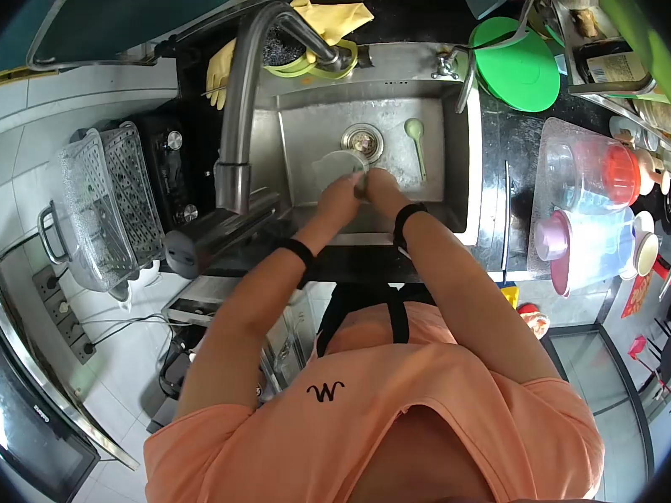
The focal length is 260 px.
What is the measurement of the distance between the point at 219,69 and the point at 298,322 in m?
1.234

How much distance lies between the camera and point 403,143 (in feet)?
1.931

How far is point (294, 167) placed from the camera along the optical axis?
673 mm

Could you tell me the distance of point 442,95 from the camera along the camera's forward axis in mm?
486

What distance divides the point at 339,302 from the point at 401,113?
51.4 centimetres

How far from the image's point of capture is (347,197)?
0.466 m

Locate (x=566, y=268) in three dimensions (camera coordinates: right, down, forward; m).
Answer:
(0.419, 0.031, 0.323)

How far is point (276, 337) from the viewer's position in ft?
3.697

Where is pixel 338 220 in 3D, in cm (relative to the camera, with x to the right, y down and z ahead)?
(0.5, -5.3, 44.6)

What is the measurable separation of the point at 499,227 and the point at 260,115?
582mm

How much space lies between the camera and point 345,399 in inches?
8.31

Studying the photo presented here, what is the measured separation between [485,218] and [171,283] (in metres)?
1.112

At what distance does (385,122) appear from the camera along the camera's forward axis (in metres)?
0.573

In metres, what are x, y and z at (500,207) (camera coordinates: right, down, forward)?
(0.327, -0.086, 0.427)

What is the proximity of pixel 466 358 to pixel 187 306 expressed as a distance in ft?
3.562

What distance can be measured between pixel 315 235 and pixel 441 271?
20.8 centimetres

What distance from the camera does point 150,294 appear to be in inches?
31.69

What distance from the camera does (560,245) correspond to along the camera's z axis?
0.322 m
